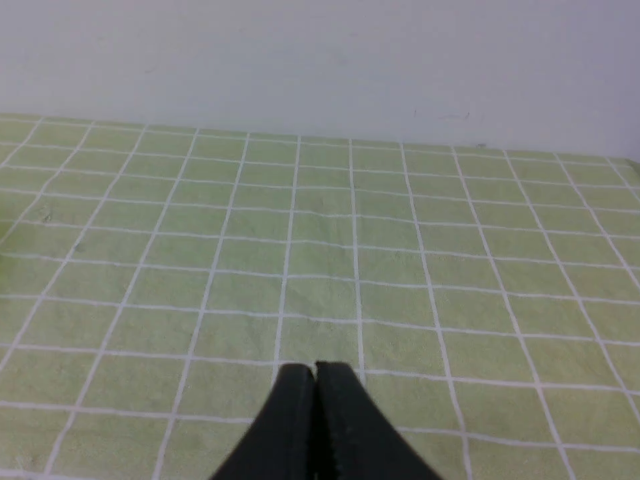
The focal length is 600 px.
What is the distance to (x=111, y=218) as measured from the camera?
41.4 centimetres

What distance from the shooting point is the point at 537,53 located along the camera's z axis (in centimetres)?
50.1

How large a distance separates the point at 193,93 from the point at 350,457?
486 mm

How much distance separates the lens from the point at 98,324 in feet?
1.08

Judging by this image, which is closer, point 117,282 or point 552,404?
point 552,404

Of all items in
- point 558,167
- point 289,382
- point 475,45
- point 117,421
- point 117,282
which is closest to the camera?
point 289,382

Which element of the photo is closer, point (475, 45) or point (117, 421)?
point (117, 421)

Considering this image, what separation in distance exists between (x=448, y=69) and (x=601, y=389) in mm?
292

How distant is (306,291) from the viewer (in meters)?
0.37

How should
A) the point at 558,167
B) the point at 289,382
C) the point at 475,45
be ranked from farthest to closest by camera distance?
the point at 558,167, the point at 475,45, the point at 289,382

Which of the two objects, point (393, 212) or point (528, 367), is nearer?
point (528, 367)

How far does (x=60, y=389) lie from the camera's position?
11.41 inches

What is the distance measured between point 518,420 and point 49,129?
1.430 ft

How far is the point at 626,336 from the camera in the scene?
0.36 m

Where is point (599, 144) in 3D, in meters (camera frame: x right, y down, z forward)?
(0.247, -0.085, 0.550)

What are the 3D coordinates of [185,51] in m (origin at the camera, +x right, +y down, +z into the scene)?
(-0.112, -0.157, 0.504)

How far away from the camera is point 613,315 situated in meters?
0.37

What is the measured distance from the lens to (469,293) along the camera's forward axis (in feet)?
1.25

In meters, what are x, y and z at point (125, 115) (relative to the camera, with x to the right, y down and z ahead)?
(-0.174, -0.112, 0.539)

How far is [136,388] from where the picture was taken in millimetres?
294

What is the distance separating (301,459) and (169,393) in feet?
0.75

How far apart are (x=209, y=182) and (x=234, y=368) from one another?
19.5 centimetres

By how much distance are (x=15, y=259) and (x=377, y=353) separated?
0.748ft
